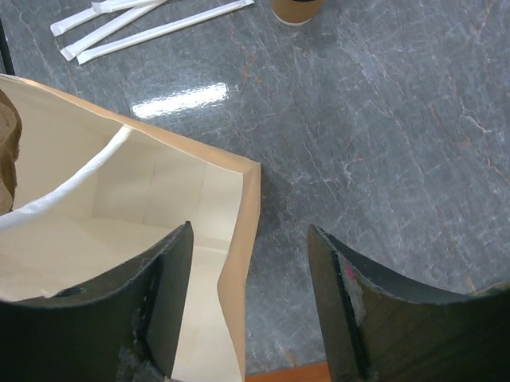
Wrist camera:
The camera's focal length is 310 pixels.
Q: Side offset from my fingertips to the paper bag located at (165, 179) (cm)?
A: 11.2 to the left
Q: How far to go forward till I'm level with the paper bag located at (165, 179) (cm)? Number only.
A: 19.6
